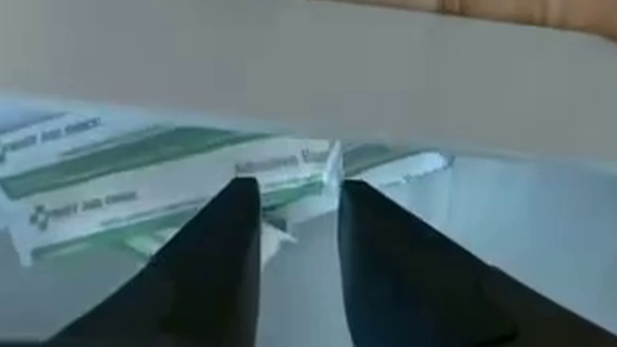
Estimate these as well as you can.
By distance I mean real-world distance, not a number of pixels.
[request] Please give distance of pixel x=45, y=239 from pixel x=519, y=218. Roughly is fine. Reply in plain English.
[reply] Around 5 in, point to point.
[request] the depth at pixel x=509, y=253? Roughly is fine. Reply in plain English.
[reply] About 7 in from the camera.
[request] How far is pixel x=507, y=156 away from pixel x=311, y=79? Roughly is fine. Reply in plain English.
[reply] It comes to 1 in.
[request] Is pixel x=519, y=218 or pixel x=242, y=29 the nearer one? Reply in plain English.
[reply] Pixel x=242, y=29 is nearer.
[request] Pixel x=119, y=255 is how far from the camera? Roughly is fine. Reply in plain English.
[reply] Approximately 6 in.
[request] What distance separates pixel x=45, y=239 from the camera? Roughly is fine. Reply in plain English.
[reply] 6 in.
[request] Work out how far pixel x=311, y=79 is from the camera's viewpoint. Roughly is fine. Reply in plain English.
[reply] Looks like 4 in.
